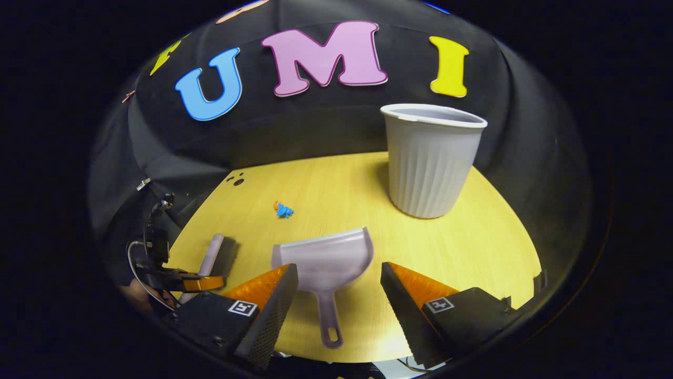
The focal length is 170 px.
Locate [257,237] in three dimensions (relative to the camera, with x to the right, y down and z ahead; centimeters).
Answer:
(-20.2, 12.5, 38.2)

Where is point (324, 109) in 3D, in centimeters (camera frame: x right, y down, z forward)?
(-4.4, -32.5, 50.4)

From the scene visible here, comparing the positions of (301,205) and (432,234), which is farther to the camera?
(301,205)

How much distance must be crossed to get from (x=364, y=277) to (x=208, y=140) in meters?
0.834

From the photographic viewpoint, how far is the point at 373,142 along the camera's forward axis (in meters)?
0.608

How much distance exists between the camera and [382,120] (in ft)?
1.749

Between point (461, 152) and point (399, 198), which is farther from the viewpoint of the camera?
point (399, 198)

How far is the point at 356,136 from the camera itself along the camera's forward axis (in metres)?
0.591

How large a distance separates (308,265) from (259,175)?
52.0cm

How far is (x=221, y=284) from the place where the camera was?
24.3 centimetres

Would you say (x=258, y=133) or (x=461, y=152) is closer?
(x=461, y=152)

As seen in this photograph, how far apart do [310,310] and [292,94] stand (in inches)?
25.57

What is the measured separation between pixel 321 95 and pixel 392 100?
0.238 meters

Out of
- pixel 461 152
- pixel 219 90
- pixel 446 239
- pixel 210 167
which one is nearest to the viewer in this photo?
pixel 461 152

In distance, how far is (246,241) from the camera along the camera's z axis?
372 millimetres

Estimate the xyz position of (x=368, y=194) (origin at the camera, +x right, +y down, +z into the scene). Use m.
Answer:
(0.086, 0.002, 0.453)

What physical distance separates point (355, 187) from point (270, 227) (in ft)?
0.877

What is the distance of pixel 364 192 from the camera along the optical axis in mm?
465

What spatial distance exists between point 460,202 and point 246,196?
0.679 metres

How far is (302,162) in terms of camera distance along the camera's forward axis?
0.680m

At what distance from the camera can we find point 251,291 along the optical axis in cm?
8.7

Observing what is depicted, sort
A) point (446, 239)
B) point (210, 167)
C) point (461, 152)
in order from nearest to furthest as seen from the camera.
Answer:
point (461, 152), point (446, 239), point (210, 167)

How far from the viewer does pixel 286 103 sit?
1.576 ft
